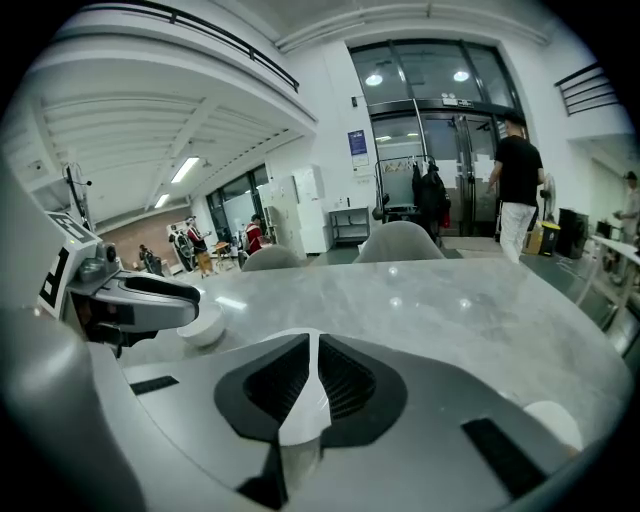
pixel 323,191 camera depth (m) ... 2.85
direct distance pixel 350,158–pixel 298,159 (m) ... 1.09
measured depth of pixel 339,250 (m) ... 2.85
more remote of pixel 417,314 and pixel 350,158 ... pixel 350,158
